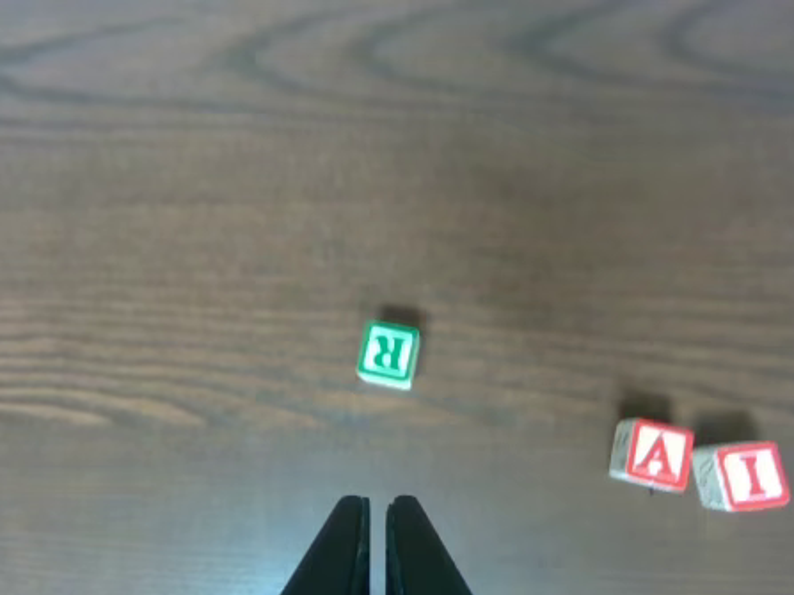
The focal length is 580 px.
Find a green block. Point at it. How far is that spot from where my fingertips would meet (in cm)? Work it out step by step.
Where the fingertips would meet: at (368, 524), depth ~ 9.5 cm
Green block: at (391, 340), depth ~ 31.6 cm
Forward = object depth - fingertip depth = 31.6 - 9.5 = 22.1 cm
Right of the fingertips ~ 1.1 cm
Down from the fingertips ~ -2.3 cm
Straight-line distance = sqrt(forward**2 + right**2 + down**2) = sqrt(22.1**2 + 1.1**2 + (-2.3)**2) = 22.2 cm
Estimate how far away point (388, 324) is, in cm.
34.9
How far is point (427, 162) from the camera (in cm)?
37.0
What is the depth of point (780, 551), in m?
0.302
